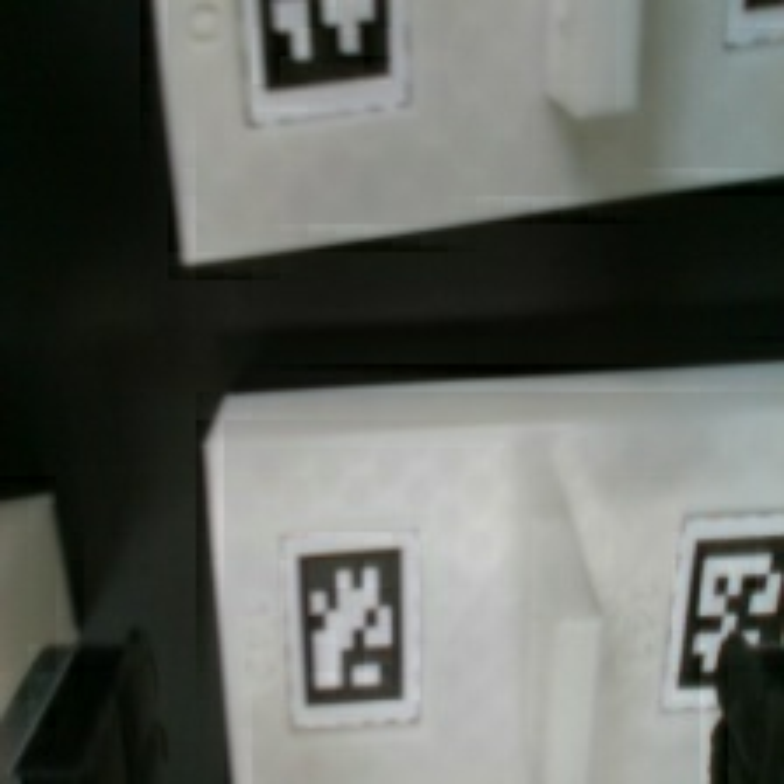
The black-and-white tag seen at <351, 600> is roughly 25 mm across.
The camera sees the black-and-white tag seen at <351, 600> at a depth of 104 mm.
